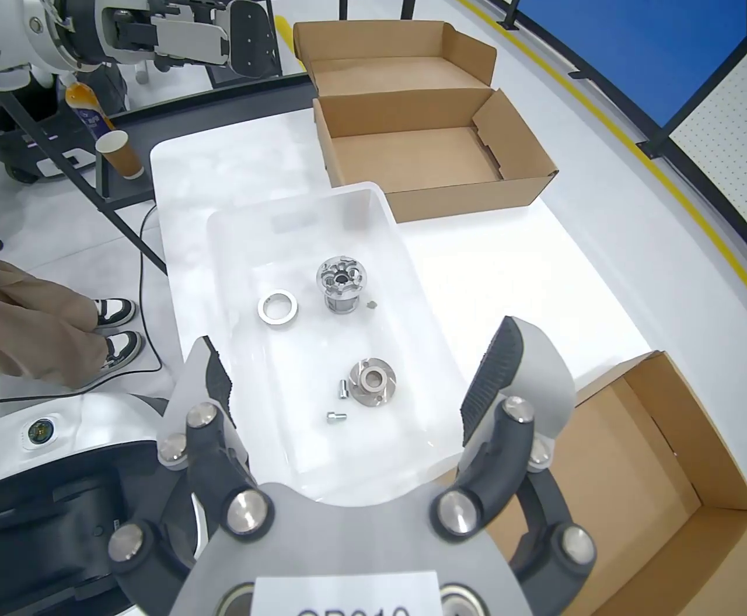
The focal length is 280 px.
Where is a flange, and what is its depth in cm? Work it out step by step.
Location: (374, 383)
Edges: (350, 371), (393, 392)
Size in pixels = √((393 − 350)² + (392 − 371)²) = 48 px
True size ≈ 5.6 cm
Distance from the camera = focal length × true size ÷ size in pixels = 280 × 5.6 ÷ 48 = 32.7 cm
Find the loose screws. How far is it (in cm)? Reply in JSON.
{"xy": [338, 417], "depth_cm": 30.7}
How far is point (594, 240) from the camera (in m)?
1.200
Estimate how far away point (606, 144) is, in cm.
148.7
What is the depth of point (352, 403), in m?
0.316
